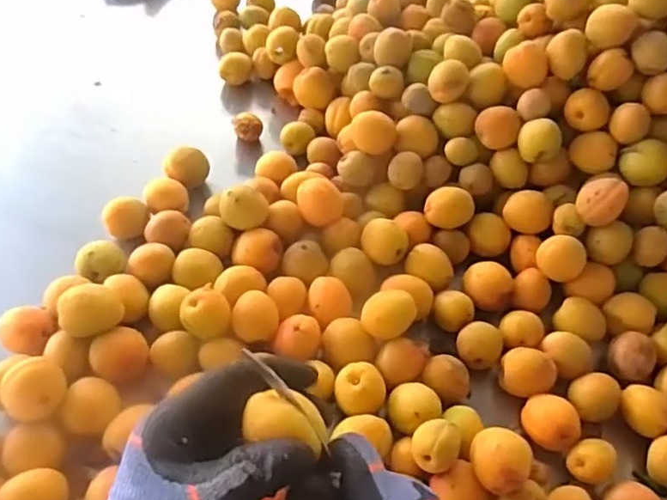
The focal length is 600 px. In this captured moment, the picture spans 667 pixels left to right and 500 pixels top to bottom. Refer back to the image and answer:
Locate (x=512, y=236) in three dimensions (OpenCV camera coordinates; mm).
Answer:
(179, -13, 598)

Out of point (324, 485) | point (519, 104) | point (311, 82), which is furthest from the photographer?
point (311, 82)

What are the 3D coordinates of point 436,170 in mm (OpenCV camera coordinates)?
(105, -81, 613)

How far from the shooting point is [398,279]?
55.7cm

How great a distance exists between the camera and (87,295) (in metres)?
0.477

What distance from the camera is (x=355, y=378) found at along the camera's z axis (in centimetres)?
47.6

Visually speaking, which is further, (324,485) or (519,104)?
(519,104)

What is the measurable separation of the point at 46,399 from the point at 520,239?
437 millimetres

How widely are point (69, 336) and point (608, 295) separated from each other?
1.555 ft

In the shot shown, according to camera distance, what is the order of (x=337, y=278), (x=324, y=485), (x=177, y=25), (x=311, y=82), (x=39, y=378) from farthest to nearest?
1. (x=177, y=25)
2. (x=311, y=82)
3. (x=337, y=278)
4. (x=39, y=378)
5. (x=324, y=485)

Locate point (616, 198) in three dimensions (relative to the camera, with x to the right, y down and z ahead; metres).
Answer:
(0.252, -0.046, 0.531)

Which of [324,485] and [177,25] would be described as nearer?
[324,485]

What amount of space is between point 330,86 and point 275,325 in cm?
32.2

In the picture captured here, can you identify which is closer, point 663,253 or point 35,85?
point 663,253

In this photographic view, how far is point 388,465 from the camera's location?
0.459m

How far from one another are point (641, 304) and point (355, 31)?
1.415 feet

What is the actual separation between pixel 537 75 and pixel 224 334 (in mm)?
403

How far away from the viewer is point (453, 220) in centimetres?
58.9

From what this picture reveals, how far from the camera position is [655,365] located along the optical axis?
0.525 metres

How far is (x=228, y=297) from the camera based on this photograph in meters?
0.533

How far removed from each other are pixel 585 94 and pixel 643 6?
93 millimetres

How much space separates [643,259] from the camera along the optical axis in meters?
0.558

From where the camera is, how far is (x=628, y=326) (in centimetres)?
53.8
